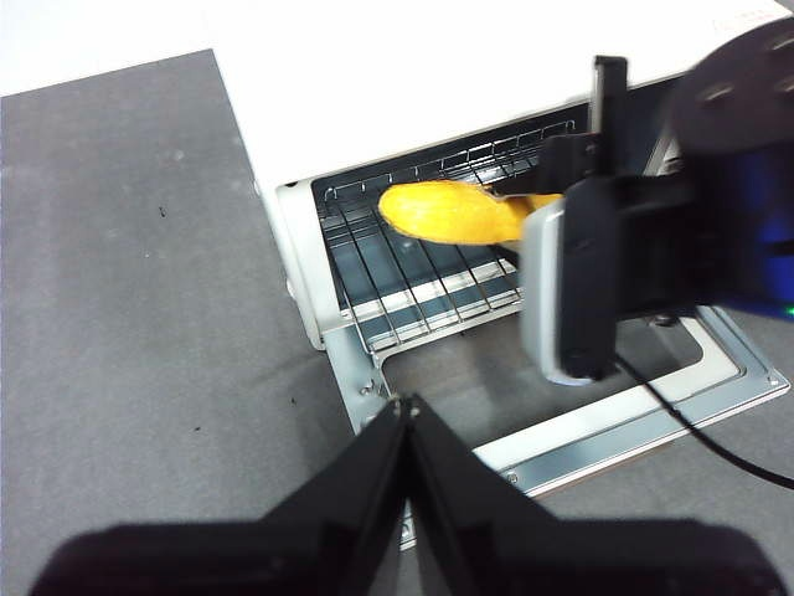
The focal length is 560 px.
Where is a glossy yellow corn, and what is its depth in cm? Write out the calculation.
Location: (448, 211)
Opposite edges: (463, 244), (471, 184)
Size in pixels = √((471 − 463)² + (244 − 184)²) = 61 px
Real size ≈ 3.6 cm
Distance = focal length × real size ÷ size in pixels = 560 × 3.6 ÷ 61 = 33.0 cm
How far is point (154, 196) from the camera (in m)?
0.58
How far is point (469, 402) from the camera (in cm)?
43.3
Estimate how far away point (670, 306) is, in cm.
18.9
